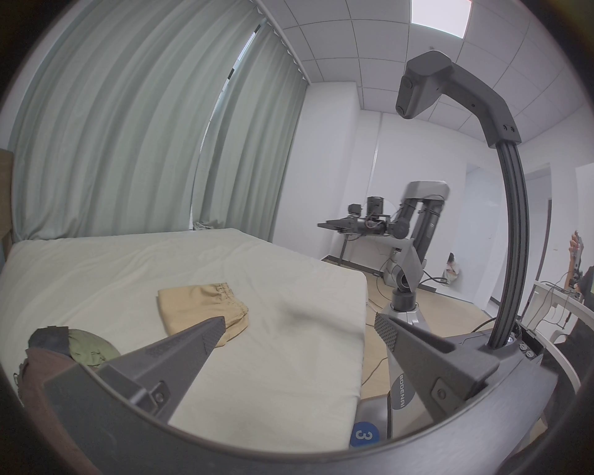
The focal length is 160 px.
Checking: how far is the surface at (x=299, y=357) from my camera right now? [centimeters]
37.5 centimeters

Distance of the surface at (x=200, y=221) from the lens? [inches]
55.5 inches

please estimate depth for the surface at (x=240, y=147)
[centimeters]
146.6 centimeters

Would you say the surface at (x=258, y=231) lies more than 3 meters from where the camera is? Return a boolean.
false

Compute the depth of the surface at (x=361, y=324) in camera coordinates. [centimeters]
58.0 centimeters

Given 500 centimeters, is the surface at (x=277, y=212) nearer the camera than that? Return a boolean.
true

